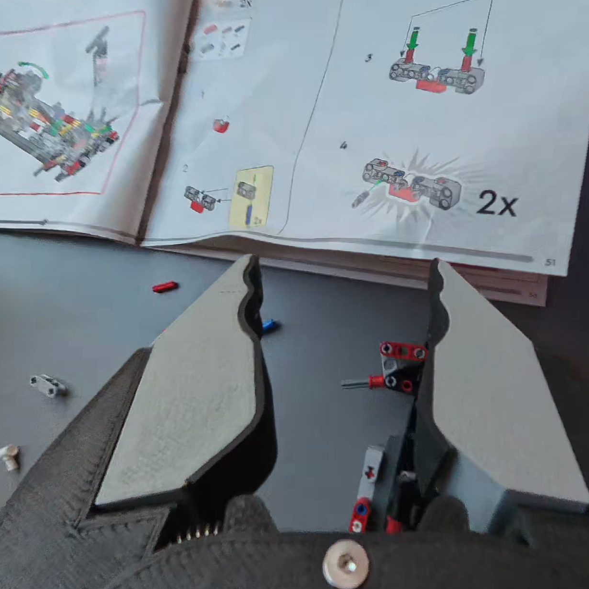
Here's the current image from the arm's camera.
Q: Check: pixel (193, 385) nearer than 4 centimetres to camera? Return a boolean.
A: false
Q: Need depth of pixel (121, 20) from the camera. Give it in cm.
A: Estimated at 29.2 centimetres.
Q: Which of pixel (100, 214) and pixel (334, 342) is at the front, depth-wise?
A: Pixel (334, 342) is closer.
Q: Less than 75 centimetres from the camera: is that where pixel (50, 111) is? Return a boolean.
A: true
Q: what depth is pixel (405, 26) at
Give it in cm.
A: Looks like 21.6 centimetres.
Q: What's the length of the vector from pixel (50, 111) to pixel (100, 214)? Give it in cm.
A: 10.7 centimetres
